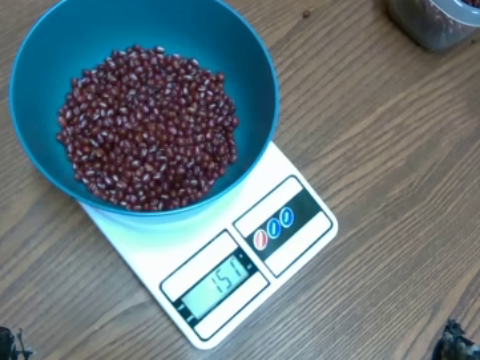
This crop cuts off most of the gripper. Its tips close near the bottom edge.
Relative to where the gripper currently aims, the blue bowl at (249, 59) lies 13 mm to the right and 28 mm up.
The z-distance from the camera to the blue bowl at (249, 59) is 304 mm.
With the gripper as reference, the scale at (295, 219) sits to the right.
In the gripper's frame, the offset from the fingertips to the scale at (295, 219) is 53 mm to the right, 95 mm down and 236 mm forward.
